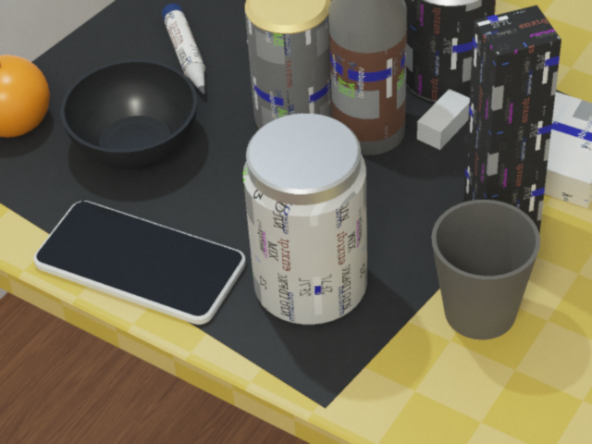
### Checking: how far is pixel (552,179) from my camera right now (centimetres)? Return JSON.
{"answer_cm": 113.6}

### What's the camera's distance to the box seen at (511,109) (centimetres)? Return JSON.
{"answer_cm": 101.1}

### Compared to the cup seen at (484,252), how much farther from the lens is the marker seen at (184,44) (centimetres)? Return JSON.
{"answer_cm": 19.7}

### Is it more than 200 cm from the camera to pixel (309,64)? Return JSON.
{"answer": false}

